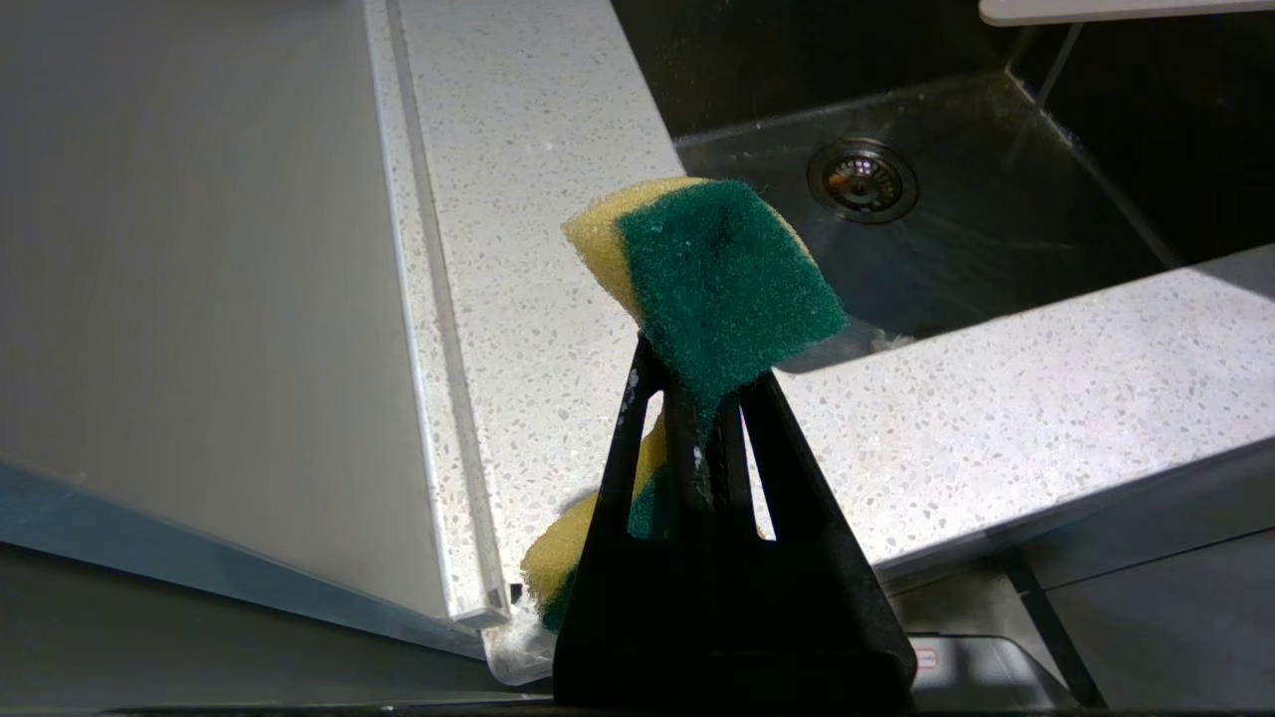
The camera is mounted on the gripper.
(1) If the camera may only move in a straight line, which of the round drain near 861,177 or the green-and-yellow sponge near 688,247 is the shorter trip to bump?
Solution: the green-and-yellow sponge
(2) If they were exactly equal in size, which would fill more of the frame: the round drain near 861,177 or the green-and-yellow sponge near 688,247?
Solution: the green-and-yellow sponge
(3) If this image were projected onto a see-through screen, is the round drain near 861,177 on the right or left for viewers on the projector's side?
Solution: right
